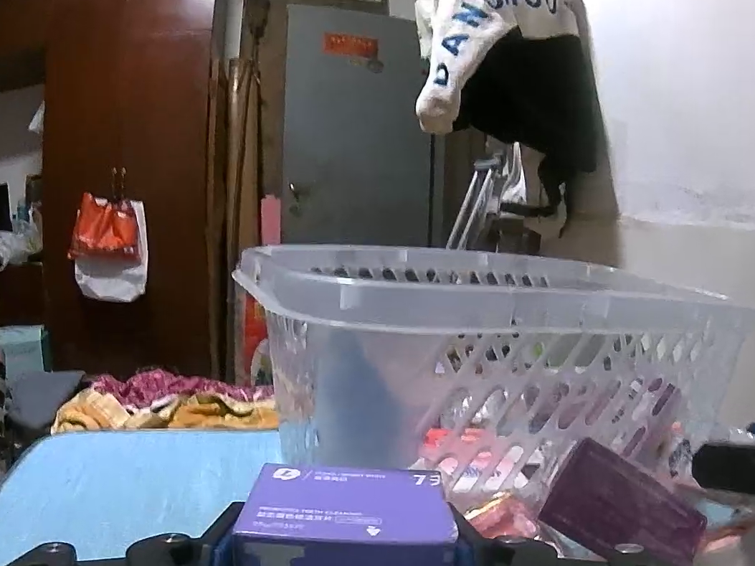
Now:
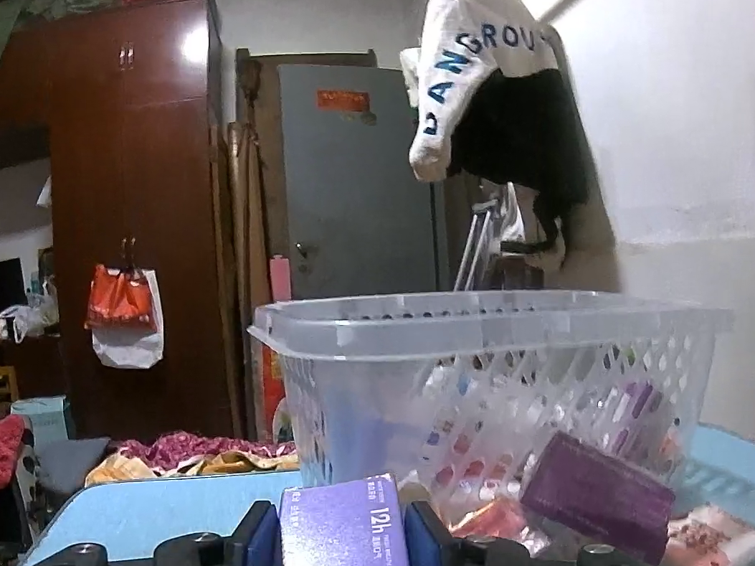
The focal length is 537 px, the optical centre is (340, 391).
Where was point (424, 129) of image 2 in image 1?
[434, 80]
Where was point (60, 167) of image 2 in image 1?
[54, 95]
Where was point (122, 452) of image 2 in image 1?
[95, 387]
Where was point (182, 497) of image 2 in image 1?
[150, 456]
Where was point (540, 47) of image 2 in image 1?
[563, 12]
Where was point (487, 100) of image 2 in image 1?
[502, 58]
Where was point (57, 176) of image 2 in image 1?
[50, 104]
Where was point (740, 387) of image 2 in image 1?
[733, 380]
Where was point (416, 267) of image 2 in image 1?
[410, 218]
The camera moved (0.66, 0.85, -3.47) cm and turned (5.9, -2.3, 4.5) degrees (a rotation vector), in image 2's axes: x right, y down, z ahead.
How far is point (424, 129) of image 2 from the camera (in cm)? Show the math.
Match in image 1: (434, 80)
Lens distortion: too large to triangulate
Depth by eye ≈ 116.8 cm
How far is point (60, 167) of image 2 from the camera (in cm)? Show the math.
Match in image 1: (54, 95)
Lens distortion: too large to triangulate
Depth by eye ≈ 211.0 cm
